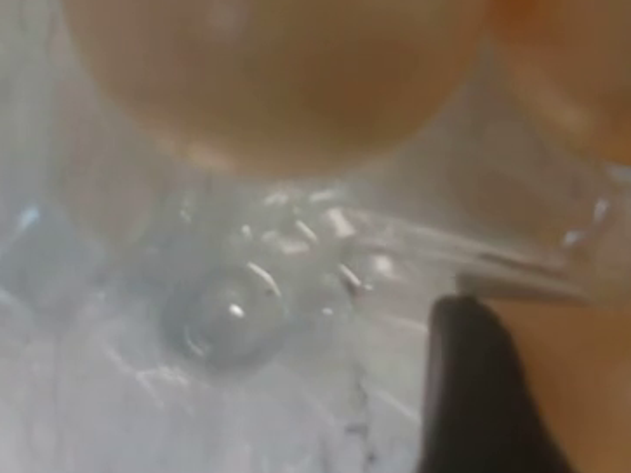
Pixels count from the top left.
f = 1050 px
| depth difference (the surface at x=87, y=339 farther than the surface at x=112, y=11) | 39 millimeters. |
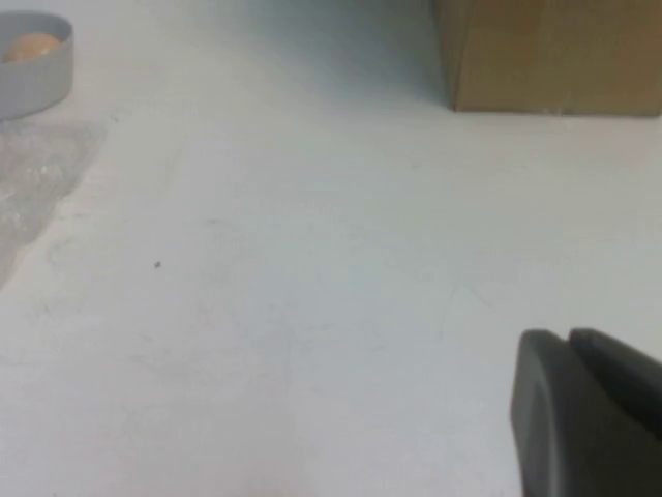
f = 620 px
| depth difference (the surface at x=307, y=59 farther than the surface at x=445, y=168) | 154 millimeters. |
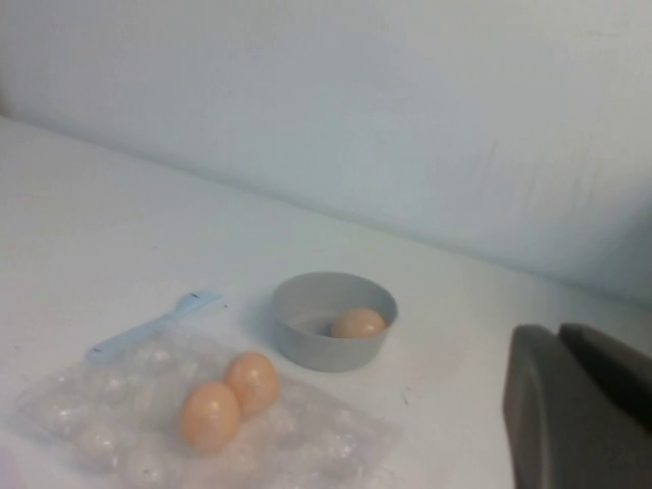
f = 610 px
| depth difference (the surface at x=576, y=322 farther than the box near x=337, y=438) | 189 millimeters. |
